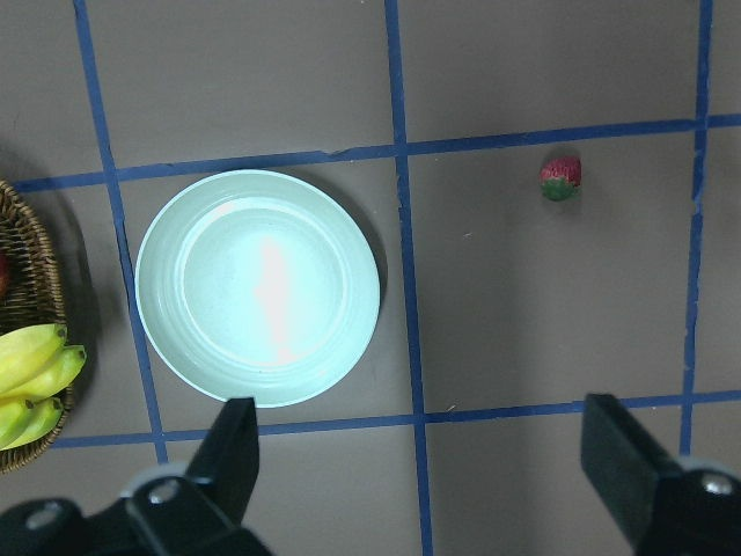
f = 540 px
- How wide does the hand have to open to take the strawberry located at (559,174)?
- About 2.9 cm across.
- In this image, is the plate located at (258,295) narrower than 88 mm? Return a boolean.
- false
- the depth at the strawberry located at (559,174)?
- The strawberry located at (559,174) sits about 41.4 cm away.
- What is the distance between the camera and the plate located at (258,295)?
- Somewhere near 45.6 cm.
